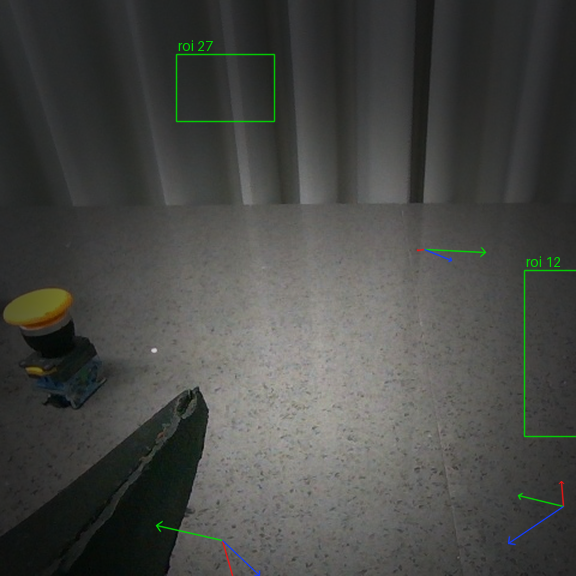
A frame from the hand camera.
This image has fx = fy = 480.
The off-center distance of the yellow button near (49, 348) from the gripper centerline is 20 cm left.
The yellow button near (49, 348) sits 31 cm from the camera.
